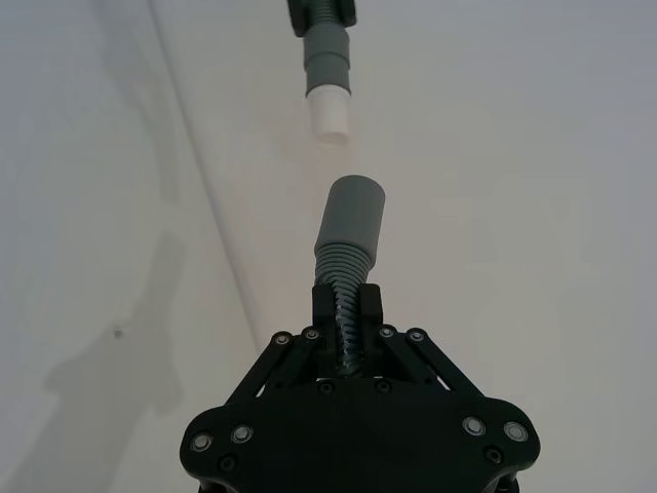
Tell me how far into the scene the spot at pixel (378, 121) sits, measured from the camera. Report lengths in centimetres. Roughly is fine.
About 40 cm.

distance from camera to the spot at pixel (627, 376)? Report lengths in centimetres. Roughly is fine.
About 37 cm.

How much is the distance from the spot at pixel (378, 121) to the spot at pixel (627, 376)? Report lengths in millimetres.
About 333 mm.

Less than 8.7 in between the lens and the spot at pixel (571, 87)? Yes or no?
No.

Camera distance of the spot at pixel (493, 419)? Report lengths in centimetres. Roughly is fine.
About 10 cm.

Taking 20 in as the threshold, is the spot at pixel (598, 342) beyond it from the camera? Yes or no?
No.

